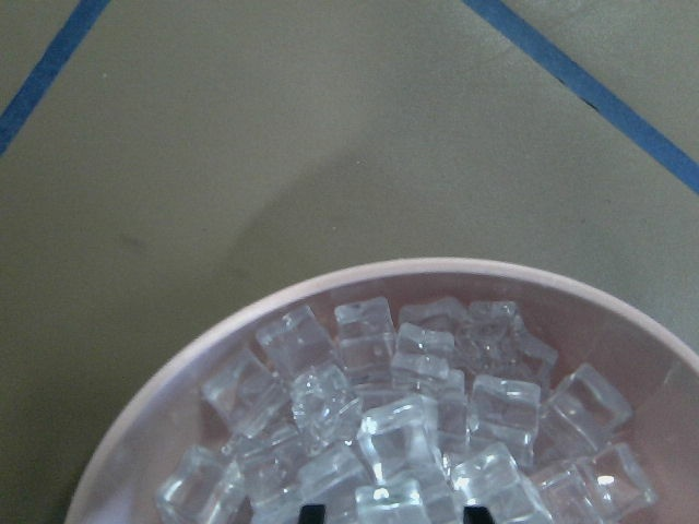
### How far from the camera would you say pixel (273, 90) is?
215 mm

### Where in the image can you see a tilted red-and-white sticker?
not in the image

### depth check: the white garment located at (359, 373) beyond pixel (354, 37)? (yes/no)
not found

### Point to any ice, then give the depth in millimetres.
(393, 427), 168 mm

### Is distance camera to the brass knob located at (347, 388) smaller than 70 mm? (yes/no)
not visible

